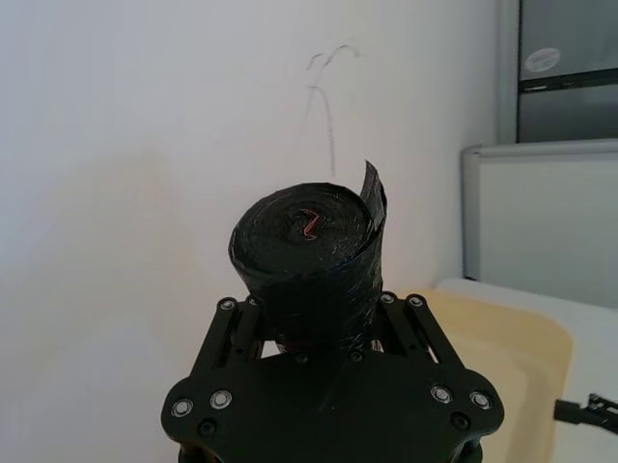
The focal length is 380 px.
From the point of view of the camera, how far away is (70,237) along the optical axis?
0.822 ft

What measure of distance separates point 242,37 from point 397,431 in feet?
1.11

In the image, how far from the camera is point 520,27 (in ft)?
2.95

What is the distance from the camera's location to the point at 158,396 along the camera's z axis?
31.8 centimetres

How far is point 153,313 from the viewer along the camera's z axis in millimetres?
305

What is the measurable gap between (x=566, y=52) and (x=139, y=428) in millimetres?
1091

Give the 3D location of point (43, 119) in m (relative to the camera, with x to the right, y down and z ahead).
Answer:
(-0.163, -0.072, 0.231)

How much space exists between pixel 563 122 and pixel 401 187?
1.999 feet

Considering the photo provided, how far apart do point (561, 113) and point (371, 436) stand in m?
1.08

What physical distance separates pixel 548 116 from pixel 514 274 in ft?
1.38

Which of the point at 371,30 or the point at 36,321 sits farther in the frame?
the point at 371,30

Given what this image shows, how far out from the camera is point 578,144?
68.0 centimetres

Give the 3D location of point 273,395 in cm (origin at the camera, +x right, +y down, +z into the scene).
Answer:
(-1.0, 4.4, 10.3)

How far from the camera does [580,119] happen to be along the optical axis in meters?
0.90

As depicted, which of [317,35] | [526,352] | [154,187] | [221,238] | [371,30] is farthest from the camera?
[526,352]

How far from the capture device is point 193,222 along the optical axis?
1.058ft

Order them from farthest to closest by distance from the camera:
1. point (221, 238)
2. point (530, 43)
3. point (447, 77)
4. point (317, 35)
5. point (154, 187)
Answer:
point (530, 43)
point (447, 77)
point (317, 35)
point (221, 238)
point (154, 187)

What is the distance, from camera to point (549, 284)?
79.7cm

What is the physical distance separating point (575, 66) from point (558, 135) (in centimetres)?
15.8

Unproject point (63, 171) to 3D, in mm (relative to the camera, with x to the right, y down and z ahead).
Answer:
(-158, -42, 242)

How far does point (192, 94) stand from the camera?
1.001ft

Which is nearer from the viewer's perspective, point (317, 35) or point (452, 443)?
point (452, 443)
